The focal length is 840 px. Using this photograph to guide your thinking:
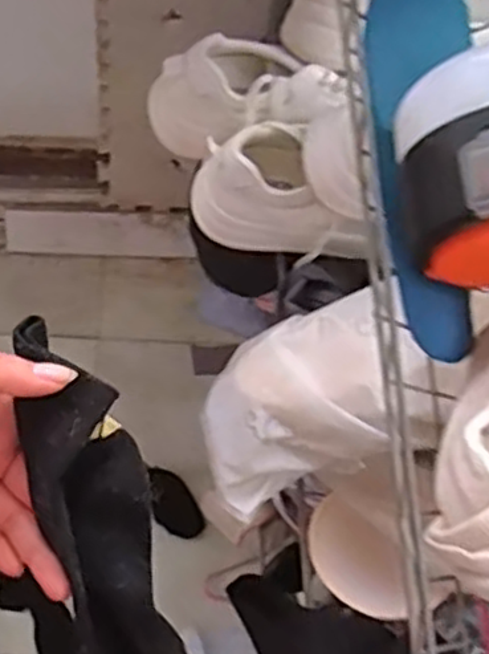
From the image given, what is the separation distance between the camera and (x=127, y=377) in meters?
1.378

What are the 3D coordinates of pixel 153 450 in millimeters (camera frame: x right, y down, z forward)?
(-150, 198, 1334)

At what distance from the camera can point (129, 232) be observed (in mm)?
1401

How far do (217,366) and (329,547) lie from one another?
0.588 feet

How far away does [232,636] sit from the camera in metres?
1.247

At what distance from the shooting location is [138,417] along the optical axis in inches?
53.63

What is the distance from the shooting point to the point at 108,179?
1.345 m

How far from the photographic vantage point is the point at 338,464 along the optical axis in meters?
0.697

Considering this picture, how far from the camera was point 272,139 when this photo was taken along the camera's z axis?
27.73 inches

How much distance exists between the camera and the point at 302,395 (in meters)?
0.627

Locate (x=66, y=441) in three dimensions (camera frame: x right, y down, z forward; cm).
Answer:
(-7.4, 4.8, 34.1)

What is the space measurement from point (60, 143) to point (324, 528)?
32.46 inches

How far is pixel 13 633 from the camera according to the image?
48.21 inches

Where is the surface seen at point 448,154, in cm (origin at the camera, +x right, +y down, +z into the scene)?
(9.0, -7.9, 40.2)

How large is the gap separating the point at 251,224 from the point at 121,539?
1.362 feet
